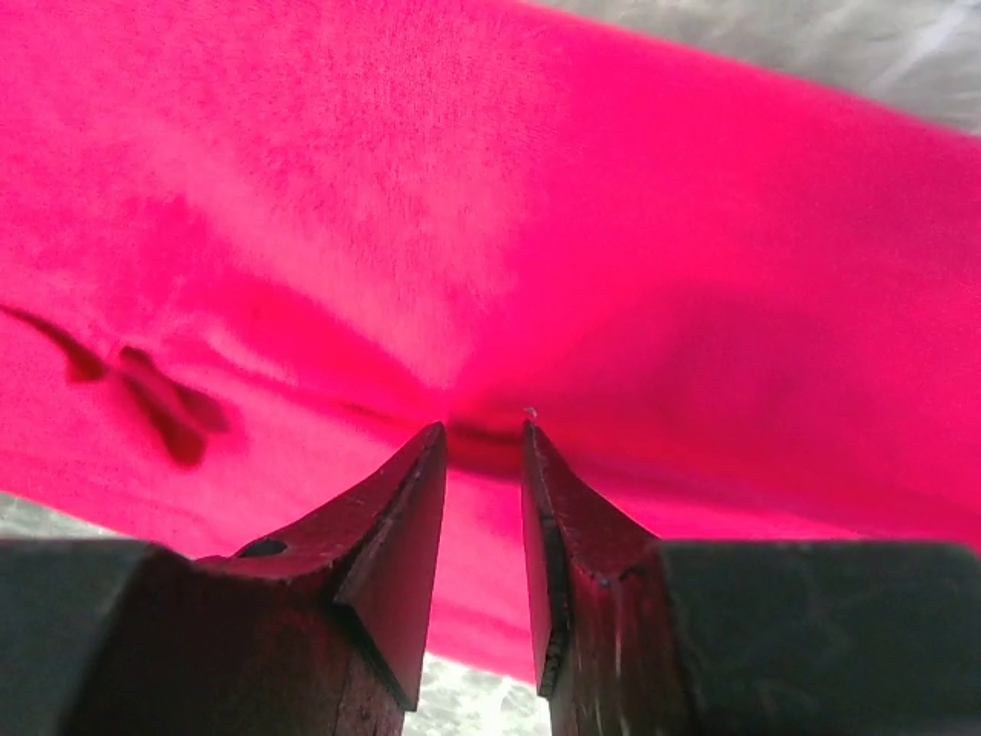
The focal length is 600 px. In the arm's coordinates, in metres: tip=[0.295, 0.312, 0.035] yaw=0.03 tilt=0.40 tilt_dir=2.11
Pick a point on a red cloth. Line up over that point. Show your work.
Red cloth: at (365, 221)
Going straight down, the gripper lands at: (492, 412)
Offset right in the picture ≈ -0.029 m
Offset up in the picture ≈ 0.050 m
Picture right, in the arm's axes = (cos(yaw), sin(yaw)) = (cos(0.03), sin(0.03)) = (1.000, 0.030)
Picture up, in the arm's axes = (-sin(yaw), cos(yaw)) = (-0.030, 1.000)
Move = offset right * picture right + offset up * picture up = -0.029 * (1.000, 0.030) + 0.050 * (-0.030, 1.000) = (-0.031, 0.049) m
Goal = tip + move = (0.295, 0.312) + (-0.031, 0.049) = (0.264, 0.361) m
Length of the move = sqrt((-0.031)^2 + 0.049^2) = 0.058 m
Lined up before moving (within 0.02 m)? 0.058 >= 0.02, so no
